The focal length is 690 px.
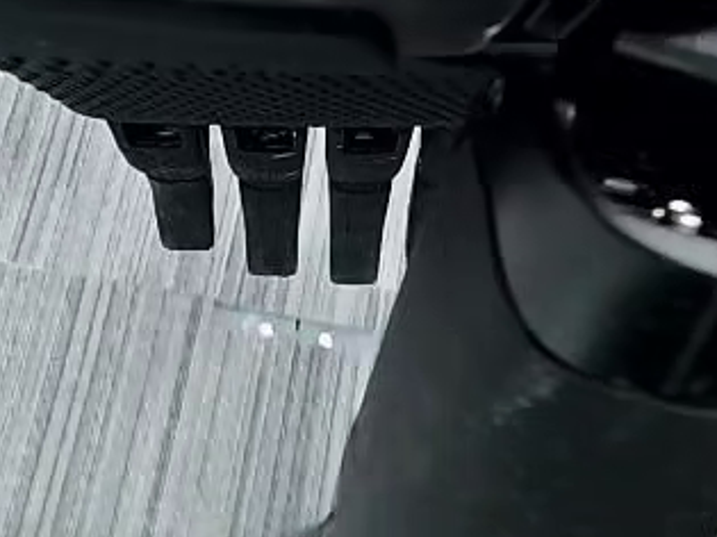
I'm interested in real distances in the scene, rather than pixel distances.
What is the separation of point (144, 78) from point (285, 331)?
46.7cm

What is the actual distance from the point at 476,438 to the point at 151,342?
47.5 cm

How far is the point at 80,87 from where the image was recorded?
0.076 metres

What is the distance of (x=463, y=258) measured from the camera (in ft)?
0.215

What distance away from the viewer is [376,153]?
115 millimetres

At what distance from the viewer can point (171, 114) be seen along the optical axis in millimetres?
82

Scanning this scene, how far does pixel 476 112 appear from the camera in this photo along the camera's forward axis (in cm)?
6.6

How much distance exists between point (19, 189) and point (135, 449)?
219mm

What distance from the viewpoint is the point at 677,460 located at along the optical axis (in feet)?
0.207

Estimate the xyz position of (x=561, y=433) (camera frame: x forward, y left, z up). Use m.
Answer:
(0.065, -0.019, -0.015)

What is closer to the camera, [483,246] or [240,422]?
[483,246]

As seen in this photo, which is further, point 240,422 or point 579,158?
point 240,422

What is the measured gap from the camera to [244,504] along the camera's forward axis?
498mm

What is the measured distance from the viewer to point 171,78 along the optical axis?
69mm

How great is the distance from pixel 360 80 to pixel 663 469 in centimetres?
4.5

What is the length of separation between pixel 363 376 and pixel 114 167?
0.840 feet

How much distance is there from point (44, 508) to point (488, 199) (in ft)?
1.664

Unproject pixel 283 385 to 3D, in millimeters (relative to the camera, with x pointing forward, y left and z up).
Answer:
(521, 57, -89)

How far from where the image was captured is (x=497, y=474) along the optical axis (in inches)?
2.79

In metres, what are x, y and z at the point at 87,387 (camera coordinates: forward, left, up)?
(0.499, 0.198, -0.087)
